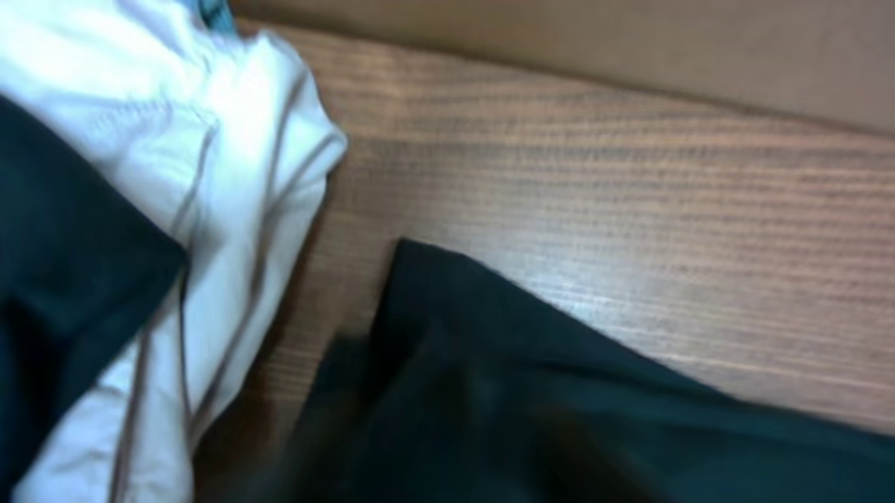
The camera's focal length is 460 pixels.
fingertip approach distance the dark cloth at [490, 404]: 7 centimetres.
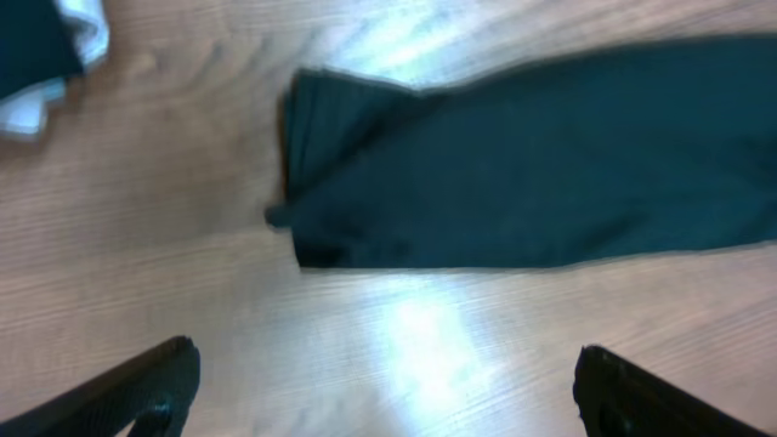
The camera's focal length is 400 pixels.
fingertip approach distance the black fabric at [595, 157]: 21 centimetres.
